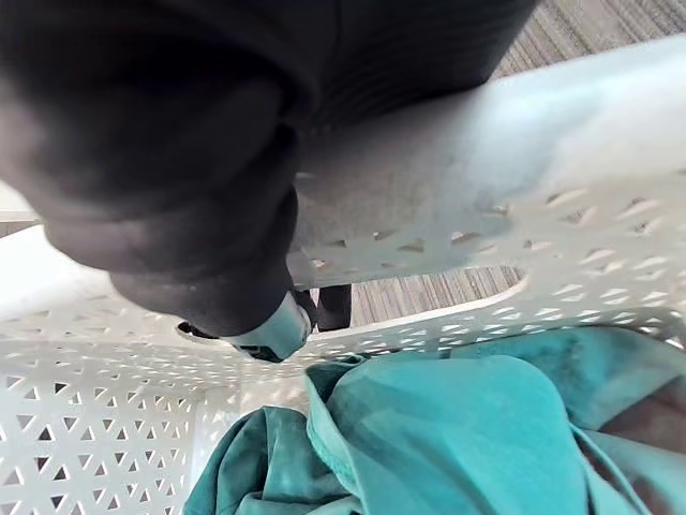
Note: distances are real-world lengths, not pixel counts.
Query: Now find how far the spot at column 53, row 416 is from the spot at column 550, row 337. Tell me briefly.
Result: My estimate is 26.6 cm.
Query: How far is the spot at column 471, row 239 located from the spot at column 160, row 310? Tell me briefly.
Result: ~7.1 cm
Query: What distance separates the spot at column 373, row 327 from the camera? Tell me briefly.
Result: Around 15.5 cm.
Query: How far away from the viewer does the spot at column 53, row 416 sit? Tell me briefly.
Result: Somewhere near 18.1 cm.
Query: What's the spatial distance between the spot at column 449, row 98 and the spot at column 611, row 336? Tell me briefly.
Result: approx 14.6 cm
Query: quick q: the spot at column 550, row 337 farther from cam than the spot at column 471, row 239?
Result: Yes
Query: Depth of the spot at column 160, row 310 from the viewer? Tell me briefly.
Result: Roughly 6.8 cm from the viewpoint.
